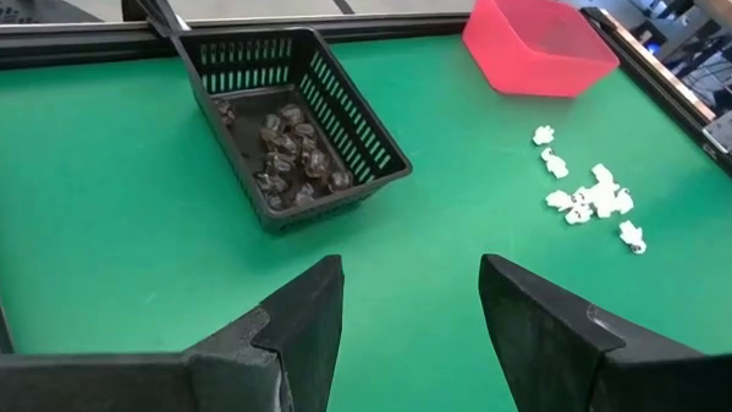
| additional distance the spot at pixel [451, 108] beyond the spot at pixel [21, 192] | 216mm |
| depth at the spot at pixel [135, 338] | 219mm |
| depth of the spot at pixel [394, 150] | 285mm |
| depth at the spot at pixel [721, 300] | 435mm |
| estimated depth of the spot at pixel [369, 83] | 424mm |
